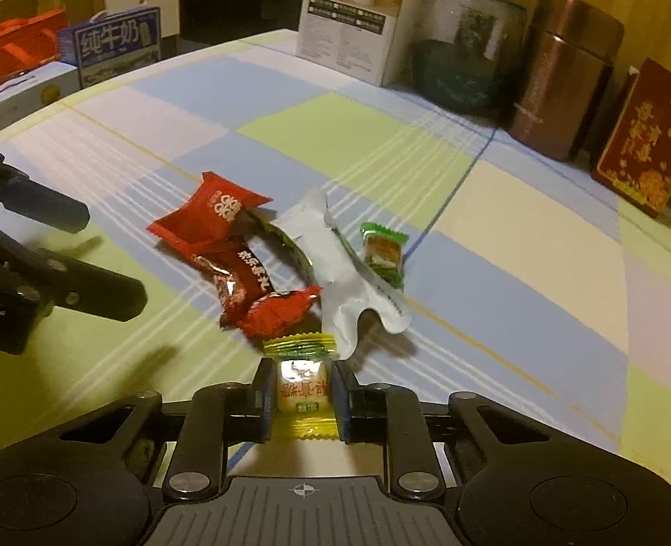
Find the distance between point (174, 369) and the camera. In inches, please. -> 6.2 in.
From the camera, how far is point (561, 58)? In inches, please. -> 13.0 in.
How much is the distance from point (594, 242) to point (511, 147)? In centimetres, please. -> 15.5 cm.
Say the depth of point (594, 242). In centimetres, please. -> 29.5 cm.
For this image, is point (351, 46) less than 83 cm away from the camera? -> Yes.
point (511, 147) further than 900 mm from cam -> No.
